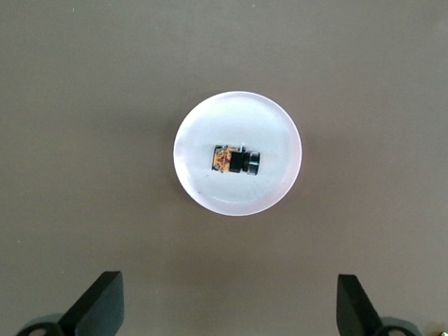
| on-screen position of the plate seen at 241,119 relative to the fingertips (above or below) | above |
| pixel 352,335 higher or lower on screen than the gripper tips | lower |
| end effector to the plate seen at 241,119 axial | 37.3 cm |
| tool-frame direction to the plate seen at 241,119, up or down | up |
